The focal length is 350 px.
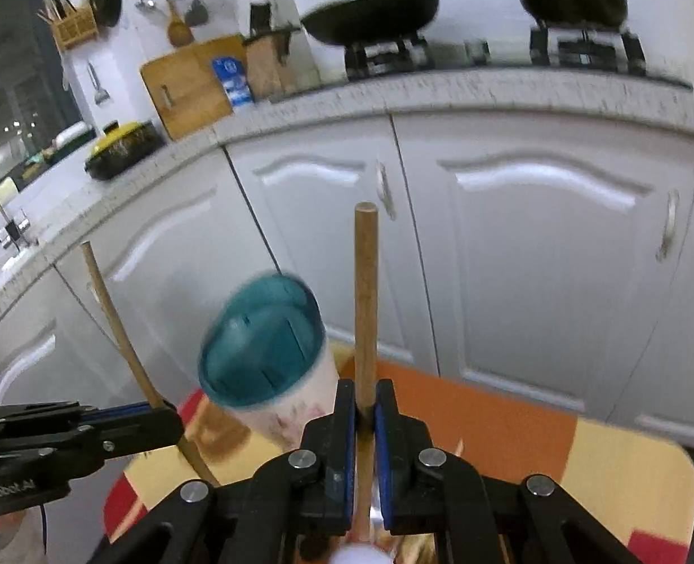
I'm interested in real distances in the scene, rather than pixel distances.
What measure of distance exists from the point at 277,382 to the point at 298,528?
0.811ft

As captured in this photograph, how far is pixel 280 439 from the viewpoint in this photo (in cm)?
28.3

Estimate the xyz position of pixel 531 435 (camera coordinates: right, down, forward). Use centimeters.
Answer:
(16.7, 13.7, 26.0)

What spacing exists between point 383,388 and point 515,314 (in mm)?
545

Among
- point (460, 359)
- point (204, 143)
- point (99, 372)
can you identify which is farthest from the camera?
point (460, 359)

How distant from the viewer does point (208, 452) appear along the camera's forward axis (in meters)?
0.343

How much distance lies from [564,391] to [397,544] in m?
0.573

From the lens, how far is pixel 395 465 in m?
0.074

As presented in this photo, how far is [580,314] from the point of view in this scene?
48.0 cm

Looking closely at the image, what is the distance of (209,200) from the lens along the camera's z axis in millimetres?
748

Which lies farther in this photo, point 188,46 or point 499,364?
point 188,46

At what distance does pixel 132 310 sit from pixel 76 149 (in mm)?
721

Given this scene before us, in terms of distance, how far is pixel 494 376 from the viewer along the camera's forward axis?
71.4 centimetres

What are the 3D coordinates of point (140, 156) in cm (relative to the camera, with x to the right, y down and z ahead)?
(-60.5, -37.5, 84.4)

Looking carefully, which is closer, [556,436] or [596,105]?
[556,436]

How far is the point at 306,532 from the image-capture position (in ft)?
0.204

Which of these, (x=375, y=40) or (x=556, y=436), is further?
(x=375, y=40)

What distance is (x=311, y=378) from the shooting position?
25.5 cm

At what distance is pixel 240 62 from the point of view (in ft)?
3.038

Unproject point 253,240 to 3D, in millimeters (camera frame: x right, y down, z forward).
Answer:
(-242, -109, 877)

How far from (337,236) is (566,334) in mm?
493

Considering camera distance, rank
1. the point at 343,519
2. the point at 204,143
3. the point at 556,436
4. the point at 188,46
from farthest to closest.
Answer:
the point at 188,46
the point at 204,143
the point at 556,436
the point at 343,519

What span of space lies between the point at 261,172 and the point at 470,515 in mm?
766
